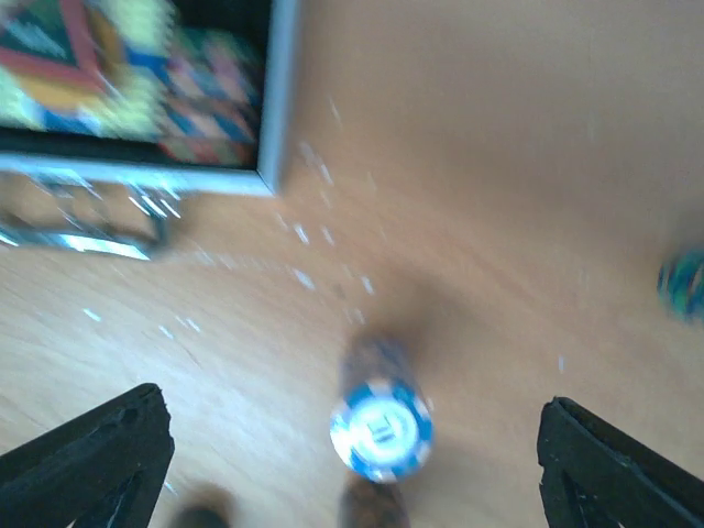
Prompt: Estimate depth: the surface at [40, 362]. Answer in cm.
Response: About 23.9 cm.

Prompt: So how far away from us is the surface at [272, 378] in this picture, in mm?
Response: About 240 mm.

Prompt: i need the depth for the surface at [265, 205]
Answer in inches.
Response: About 9.2 in.

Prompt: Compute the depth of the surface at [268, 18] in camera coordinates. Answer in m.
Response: About 0.194 m.

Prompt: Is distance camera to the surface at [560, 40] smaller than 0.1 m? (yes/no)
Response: No.

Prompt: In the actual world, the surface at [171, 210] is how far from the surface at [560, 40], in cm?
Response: About 22.7 cm.

